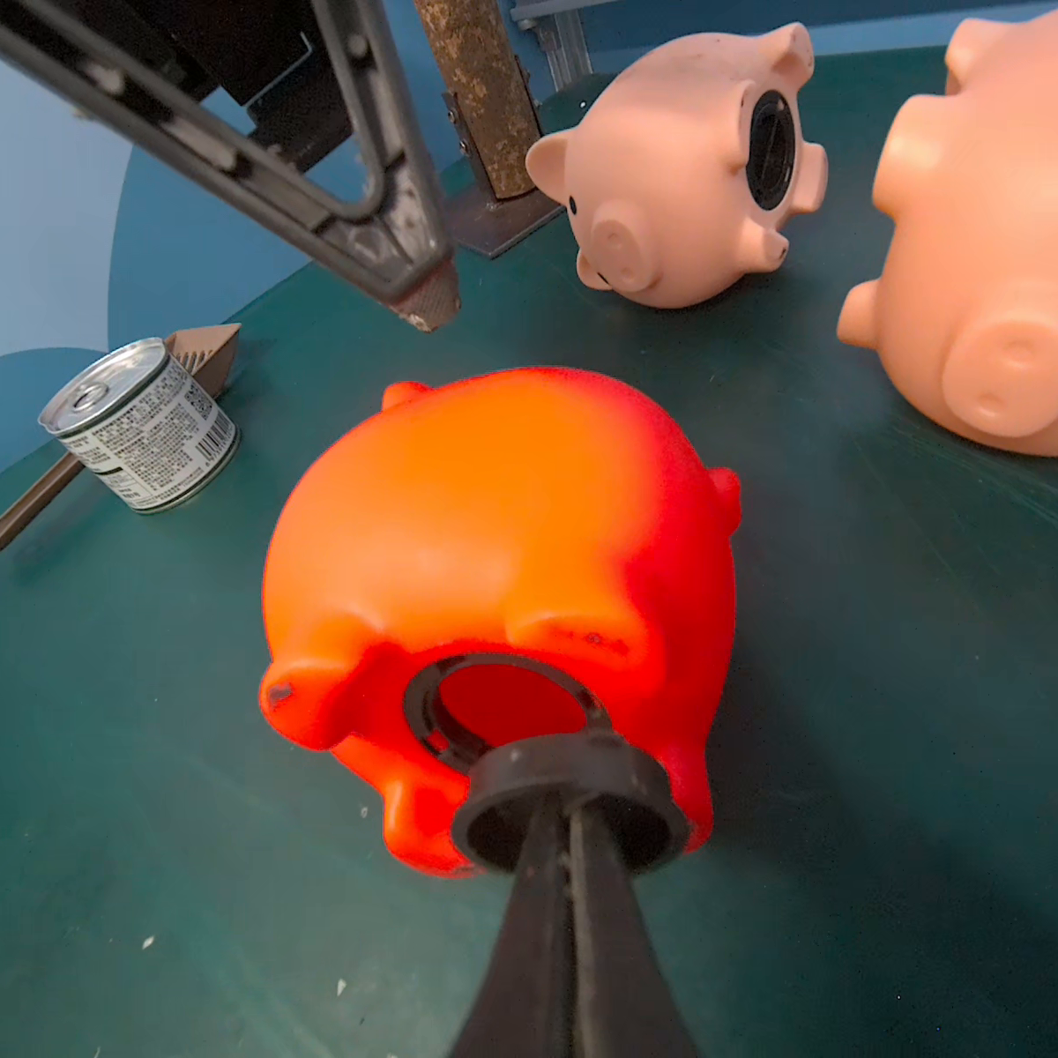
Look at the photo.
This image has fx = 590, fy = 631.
The camera sees the red piggy bank at (499, 597) at a depth of 9 centimeters.
The range from the camera to the small tin can at (135, 416) is 32 centimeters.
In real life, the small tin can at (135, 416) is about 10 centimeters long.
